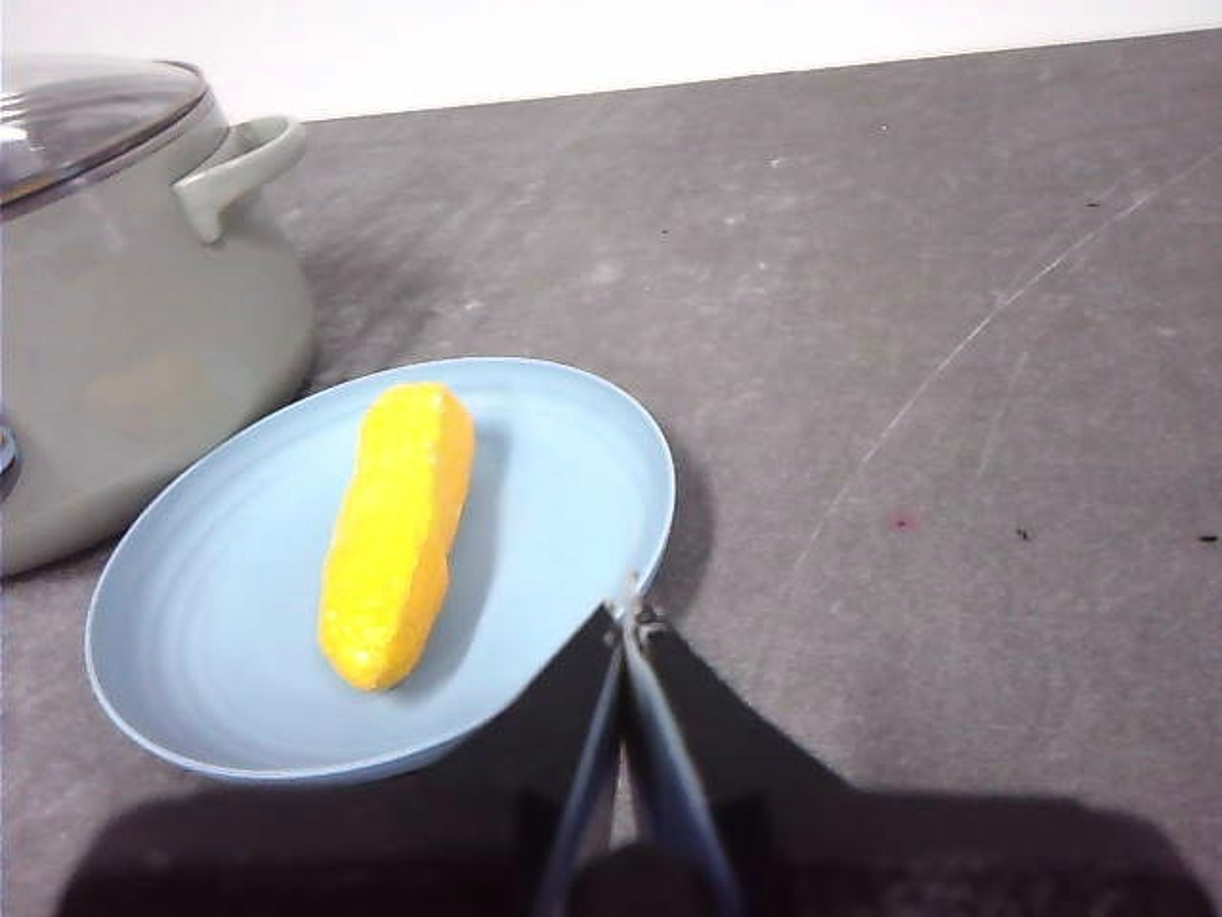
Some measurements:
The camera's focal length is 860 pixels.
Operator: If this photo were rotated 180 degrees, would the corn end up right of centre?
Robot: Yes.
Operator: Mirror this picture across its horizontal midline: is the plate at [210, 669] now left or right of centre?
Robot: Left.
